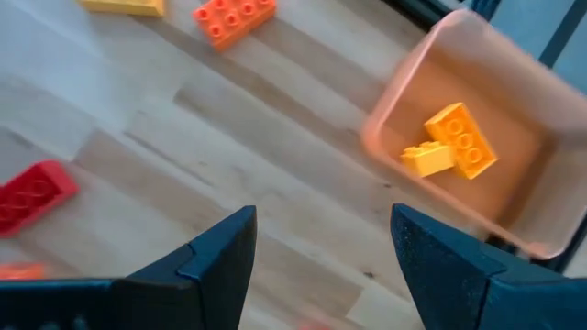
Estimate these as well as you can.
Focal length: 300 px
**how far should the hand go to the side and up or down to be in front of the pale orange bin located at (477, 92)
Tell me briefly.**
Just 167 mm right and 21 mm up.

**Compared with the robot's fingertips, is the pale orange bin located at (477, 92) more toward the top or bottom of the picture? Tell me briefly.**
The pale orange bin located at (477, 92) is closer to the top edge than the robot's fingertips.

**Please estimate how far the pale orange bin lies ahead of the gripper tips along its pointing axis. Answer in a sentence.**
I'd say 208 mm.

